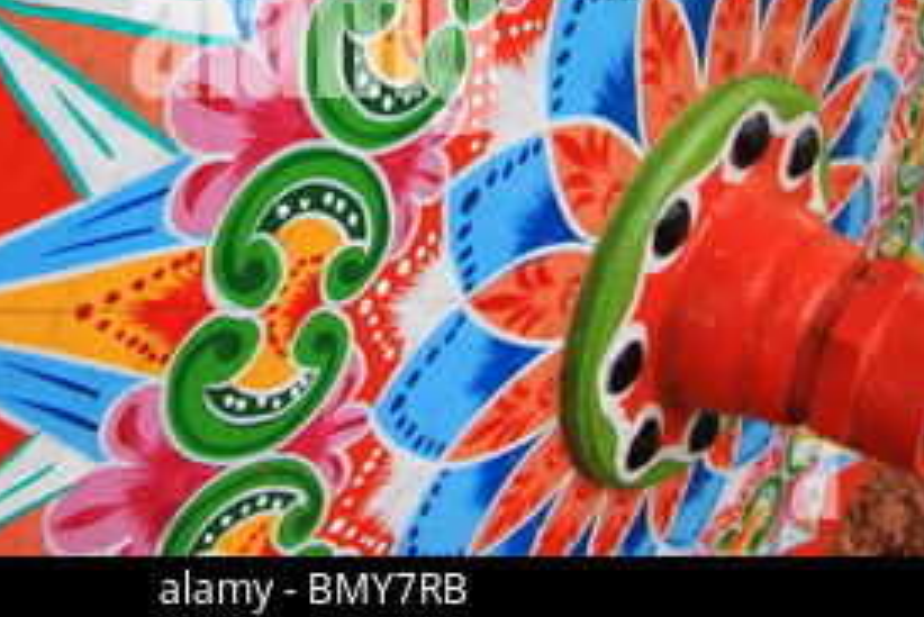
Okay, and how long is the green painted ring? Answer in inches. It's 9.4 in long.
Say the depth of the green painted ring. Answer in inches. Approximately 36.6 in.
